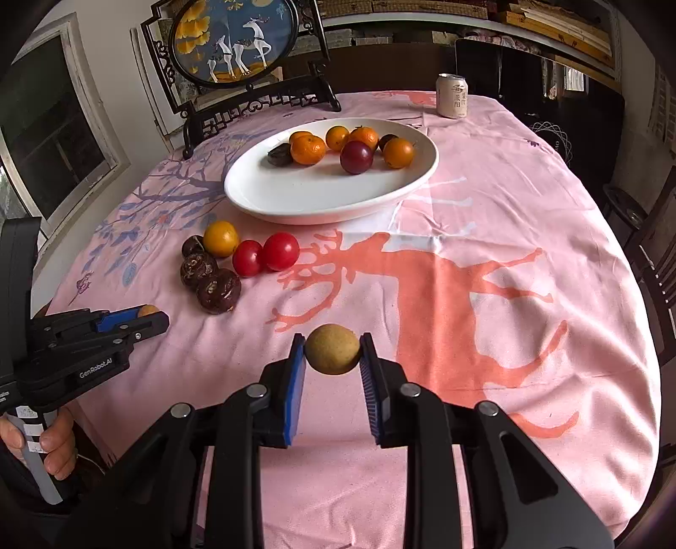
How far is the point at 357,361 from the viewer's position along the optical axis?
10.8 cm

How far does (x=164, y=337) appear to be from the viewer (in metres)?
0.192

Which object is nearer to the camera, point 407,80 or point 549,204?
point 549,204

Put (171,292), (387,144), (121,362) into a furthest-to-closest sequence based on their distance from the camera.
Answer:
(387,144) > (171,292) > (121,362)

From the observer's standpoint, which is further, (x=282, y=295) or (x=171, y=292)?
(x=171, y=292)

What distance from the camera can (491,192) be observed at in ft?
0.783

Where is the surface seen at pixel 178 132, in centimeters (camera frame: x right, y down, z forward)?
(-97.3, -89.1, 122.1)

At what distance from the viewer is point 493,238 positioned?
0.199 meters

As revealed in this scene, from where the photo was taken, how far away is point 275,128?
46.9cm

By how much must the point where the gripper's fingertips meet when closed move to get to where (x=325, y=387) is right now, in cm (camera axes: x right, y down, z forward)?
(-0.7, 3.3, 2.2)

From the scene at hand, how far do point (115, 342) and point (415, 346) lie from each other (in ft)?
0.636

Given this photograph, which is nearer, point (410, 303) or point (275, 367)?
point (275, 367)

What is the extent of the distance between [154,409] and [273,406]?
0.509 feet

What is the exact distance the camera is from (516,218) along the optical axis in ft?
0.683

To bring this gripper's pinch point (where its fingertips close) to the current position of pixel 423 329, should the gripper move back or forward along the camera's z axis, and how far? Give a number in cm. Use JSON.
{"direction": "forward", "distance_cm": 3.5}

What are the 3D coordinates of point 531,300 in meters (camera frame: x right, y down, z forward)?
(0.147, 0.018, 0.153)

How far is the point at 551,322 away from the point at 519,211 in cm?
13.1

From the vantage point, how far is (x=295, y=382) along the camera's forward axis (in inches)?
3.27

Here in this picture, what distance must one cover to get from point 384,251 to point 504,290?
0.103m

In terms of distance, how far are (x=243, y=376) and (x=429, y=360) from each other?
124mm

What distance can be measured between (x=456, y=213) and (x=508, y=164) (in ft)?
0.501

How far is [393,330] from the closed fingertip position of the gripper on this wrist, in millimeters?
55

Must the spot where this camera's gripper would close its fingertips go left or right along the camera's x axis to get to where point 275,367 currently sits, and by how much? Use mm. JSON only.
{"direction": "left", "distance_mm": 23}

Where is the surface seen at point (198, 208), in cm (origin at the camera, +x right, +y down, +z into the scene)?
(-19.0, -9.3, 31.8)

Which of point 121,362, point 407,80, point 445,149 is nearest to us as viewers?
point 121,362

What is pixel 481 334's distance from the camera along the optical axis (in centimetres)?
15.1

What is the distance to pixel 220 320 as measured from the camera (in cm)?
19.6
